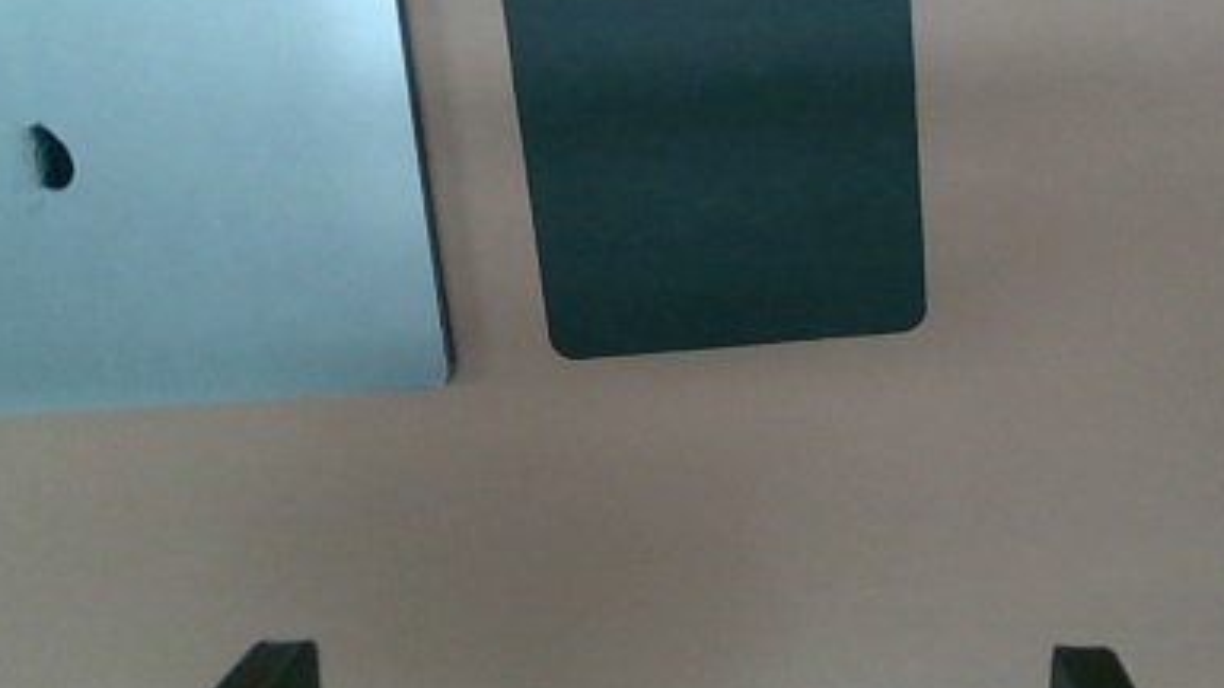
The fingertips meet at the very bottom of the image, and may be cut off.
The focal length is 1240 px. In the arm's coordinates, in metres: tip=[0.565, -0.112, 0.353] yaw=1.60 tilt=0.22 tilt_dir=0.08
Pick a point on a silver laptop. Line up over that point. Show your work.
Silver laptop: at (78, 154)
Where the gripper would land: (727, 95)
Error right in the picture ≈ -0.263 m
Error up in the picture ≈ -0.014 m
Picture right, in the arm's axes = (cos(yaw), sin(yaw)) = (cos(1.60), sin(1.60)) = (-0.029, 1.000)
Picture up, in the arm's axes = (-sin(yaw), cos(yaw)) = (-1.000, -0.029)
Move = error right × picture right + error up × picture up = -0.263 × (-0.029, 1.000) + (-0.014) × (-1.000, -0.029) = (0.022, -0.263) m
Target = tip + move = (0.565, -0.112) + (0.022, -0.263) = (0.587, -0.375) m
Length of the move = √(0.022² + (-0.263)²) = 0.264 m
Lined up before the move (within 0.02 m)? 0.264 ≥ 0.02, so no
